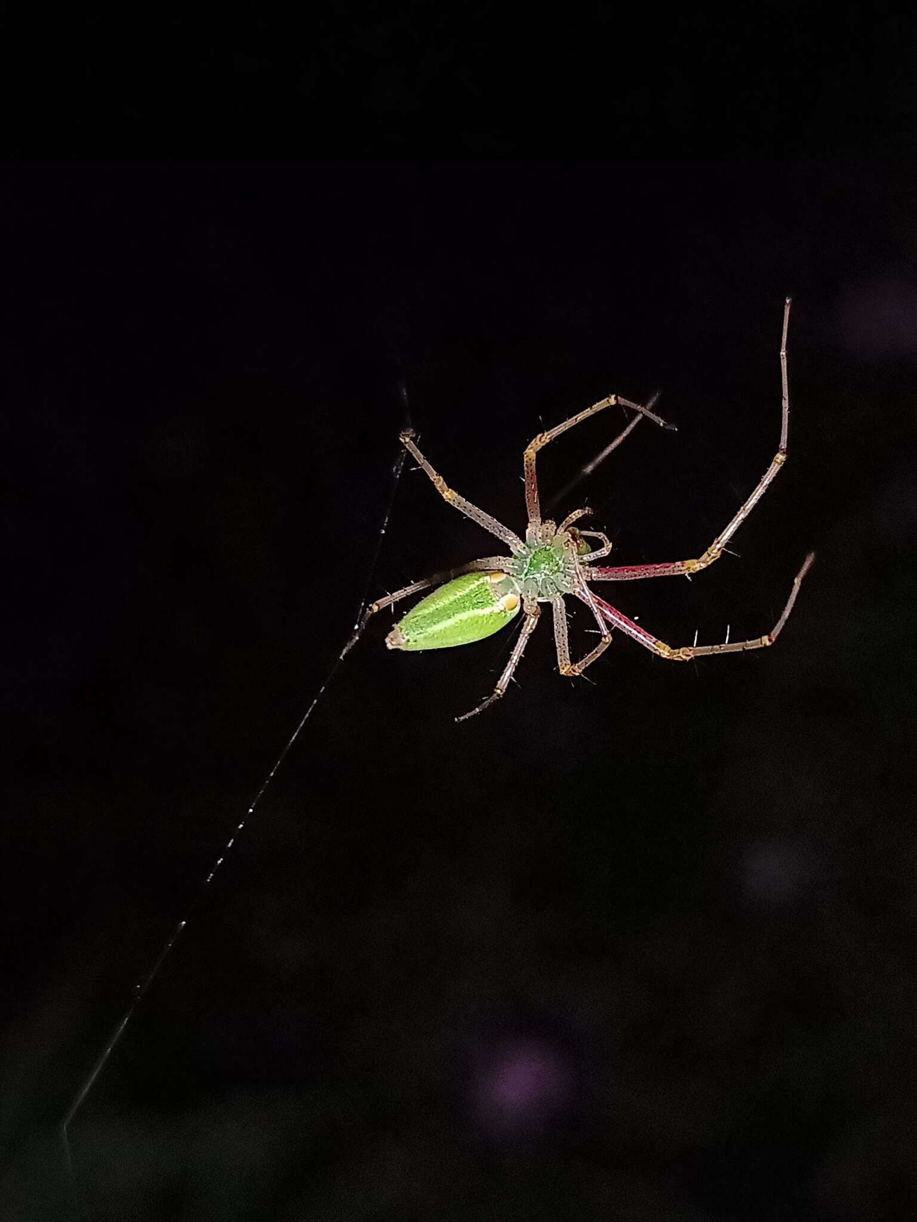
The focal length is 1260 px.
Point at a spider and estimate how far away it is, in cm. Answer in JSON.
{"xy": [557, 568], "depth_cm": 10.3}
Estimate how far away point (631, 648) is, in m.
0.102
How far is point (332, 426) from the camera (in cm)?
9.3
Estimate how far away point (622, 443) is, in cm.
9.7
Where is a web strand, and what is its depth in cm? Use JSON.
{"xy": [225, 851], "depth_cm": 9.6}
